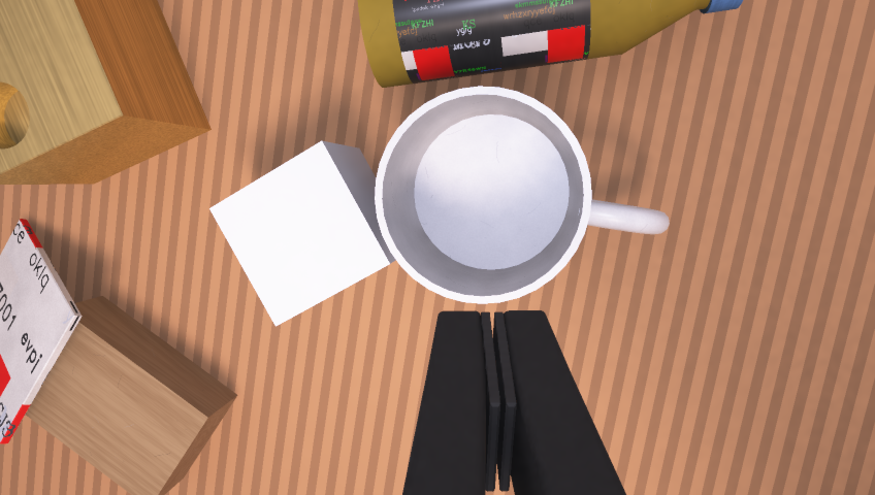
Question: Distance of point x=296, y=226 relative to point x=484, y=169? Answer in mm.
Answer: 100

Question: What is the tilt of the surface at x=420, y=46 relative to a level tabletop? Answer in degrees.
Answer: 37

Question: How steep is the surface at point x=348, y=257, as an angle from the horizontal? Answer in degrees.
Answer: 0

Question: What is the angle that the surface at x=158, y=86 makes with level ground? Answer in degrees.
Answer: 90

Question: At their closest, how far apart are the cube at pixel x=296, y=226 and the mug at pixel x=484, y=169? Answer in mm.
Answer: 7

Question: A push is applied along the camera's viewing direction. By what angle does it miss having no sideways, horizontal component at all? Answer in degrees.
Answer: 10

